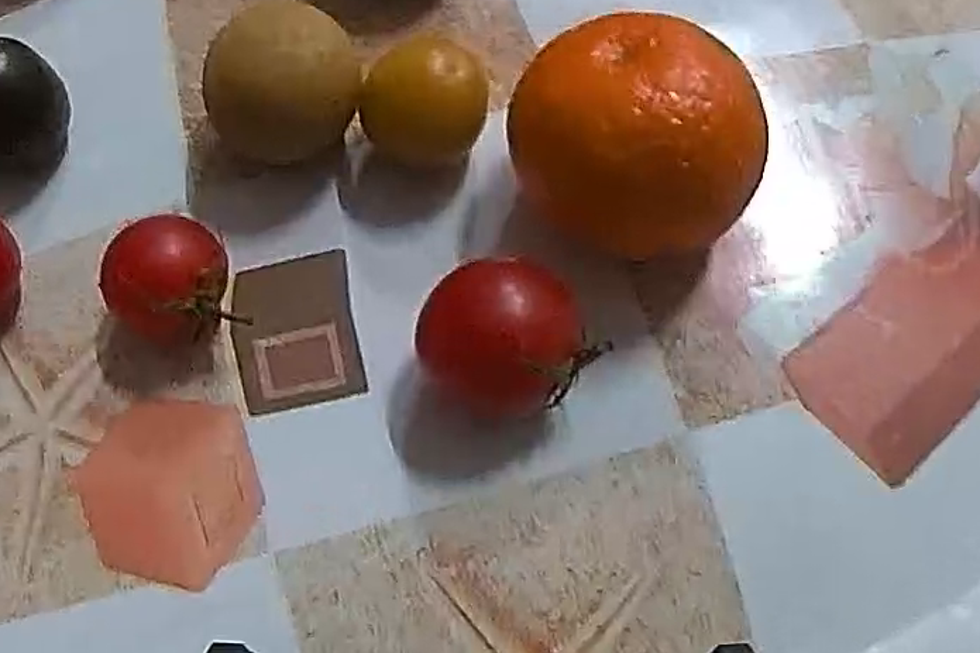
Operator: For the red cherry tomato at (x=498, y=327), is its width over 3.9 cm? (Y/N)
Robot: N.
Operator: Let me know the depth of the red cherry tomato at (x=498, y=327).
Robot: Approximately 11.7 cm.
